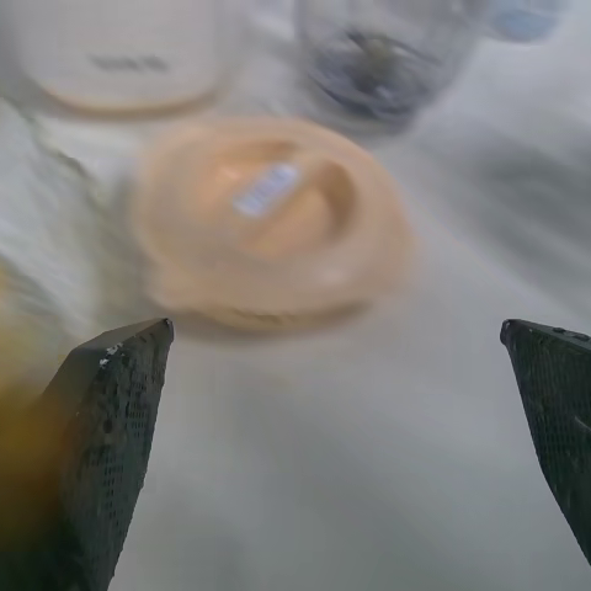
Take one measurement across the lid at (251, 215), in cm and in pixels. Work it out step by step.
Actual span: about 12.9 cm
Edges: (133, 219), (400, 211)
Span in pixels = sqrt((400 - 133)^2 + (219 - 211)^2) = 267 px
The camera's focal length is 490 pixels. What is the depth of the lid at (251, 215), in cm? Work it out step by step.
Depth = focal length * actual span / span in pixels = 490 * 12.9 / 267 = 23.7 cm
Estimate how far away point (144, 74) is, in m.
0.265
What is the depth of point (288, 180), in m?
0.243
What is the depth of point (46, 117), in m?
0.288
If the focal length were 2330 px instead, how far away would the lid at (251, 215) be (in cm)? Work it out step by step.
Depth = focal length * actual span / span in pixels = 2330 * 12.9 / 267 = 112.6 cm
